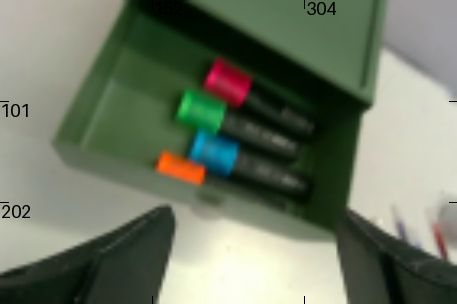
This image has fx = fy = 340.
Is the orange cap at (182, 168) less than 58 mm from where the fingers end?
no
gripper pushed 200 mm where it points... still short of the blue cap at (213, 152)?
no
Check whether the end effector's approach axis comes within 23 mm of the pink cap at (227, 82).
no
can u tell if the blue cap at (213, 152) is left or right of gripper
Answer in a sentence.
Aligning the TCP with the blue cap at (213, 152) requires a shift to the left.
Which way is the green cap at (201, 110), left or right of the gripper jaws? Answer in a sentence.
In this image, the green cap at (201, 110) sits on the gripper's left.
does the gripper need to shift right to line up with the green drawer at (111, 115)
no
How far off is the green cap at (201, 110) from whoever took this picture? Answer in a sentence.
The green cap at (201, 110) is at a depth of 246 mm.
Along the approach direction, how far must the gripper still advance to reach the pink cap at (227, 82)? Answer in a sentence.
Only counting the approach direction, the pink cap at (227, 82) is forward of the fingertip plane by 141 mm.
